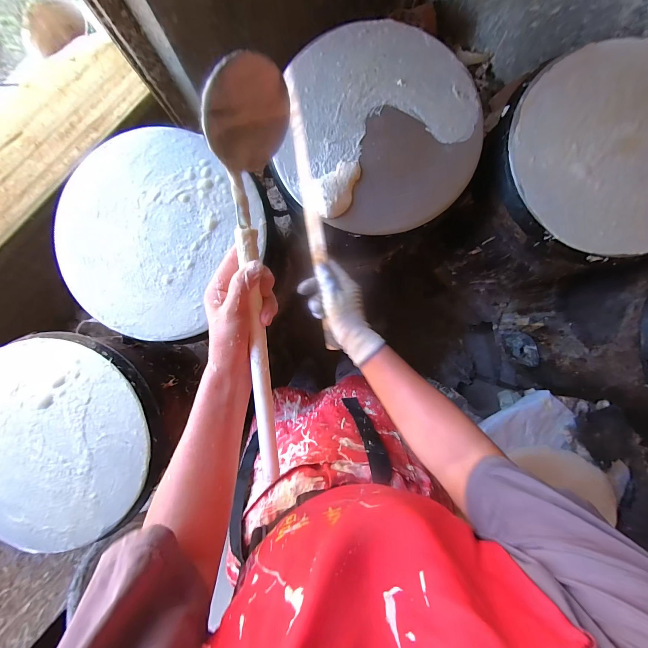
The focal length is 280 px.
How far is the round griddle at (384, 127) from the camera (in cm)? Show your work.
Opposite edges: (383, 19), (383, 234)
Actual span ≈ 36.9 cm
Apparent span = 234 - 19 = 215 px
Depth = focal length · actual span / apparent span = 280 · 36.9 / 215 = 48.1 cm
